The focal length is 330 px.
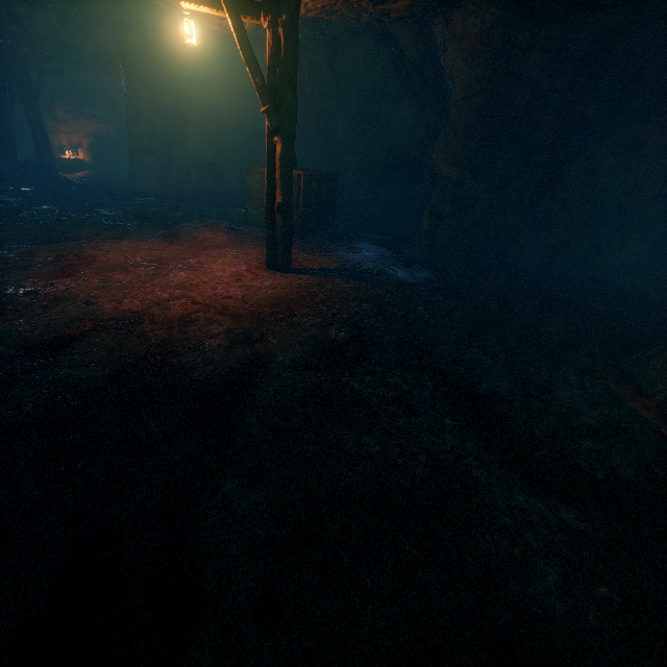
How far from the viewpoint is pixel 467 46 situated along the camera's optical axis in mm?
6473

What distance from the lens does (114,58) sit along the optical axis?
11555 mm

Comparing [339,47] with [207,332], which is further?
[339,47]

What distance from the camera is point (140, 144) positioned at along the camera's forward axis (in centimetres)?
1218

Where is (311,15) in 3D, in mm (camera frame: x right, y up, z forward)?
(-449, 6384, 6688)

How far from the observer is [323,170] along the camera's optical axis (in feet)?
43.2

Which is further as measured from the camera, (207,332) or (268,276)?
(268,276)

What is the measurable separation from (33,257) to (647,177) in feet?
46.8

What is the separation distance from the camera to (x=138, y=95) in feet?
37.9

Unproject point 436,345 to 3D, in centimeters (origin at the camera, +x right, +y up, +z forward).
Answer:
(151, -18, 491)

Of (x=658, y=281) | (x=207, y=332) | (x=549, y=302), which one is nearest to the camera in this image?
(x=207, y=332)

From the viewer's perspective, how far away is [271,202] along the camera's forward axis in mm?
6441

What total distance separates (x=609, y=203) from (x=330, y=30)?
8.99 meters

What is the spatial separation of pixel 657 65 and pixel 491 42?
11.7 feet

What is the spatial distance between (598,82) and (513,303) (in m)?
5.18

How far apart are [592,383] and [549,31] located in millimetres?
6252

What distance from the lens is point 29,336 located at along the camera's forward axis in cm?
408

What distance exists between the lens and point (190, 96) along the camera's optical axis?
40.0 ft

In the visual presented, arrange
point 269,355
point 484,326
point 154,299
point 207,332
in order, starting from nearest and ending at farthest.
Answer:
point 269,355
point 207,332
point 154,299
point 484,326

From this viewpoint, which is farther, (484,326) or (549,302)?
(549,302)

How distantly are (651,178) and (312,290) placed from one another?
9863 mm

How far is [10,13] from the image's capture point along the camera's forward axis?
9.84 meters

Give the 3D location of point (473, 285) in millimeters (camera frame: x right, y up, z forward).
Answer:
(3046, 1053, 7246)
